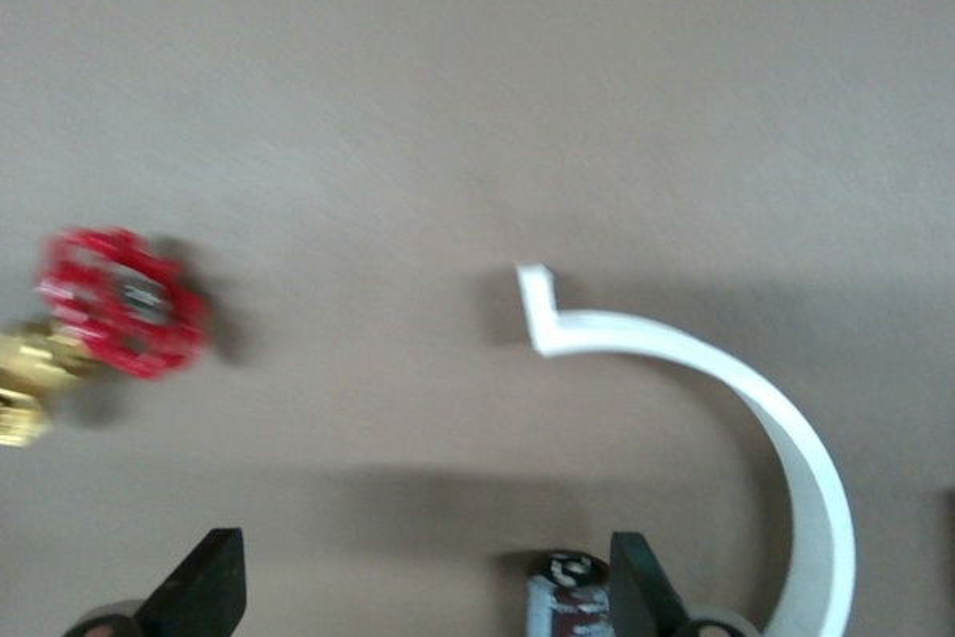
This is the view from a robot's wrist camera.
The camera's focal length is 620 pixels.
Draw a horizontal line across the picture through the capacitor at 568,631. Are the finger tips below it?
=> no
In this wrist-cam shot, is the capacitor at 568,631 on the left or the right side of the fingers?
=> right
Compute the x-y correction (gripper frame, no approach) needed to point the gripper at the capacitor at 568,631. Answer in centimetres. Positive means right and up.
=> (4.3, -3.6)
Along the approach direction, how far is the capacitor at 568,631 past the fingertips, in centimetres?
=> 2.9
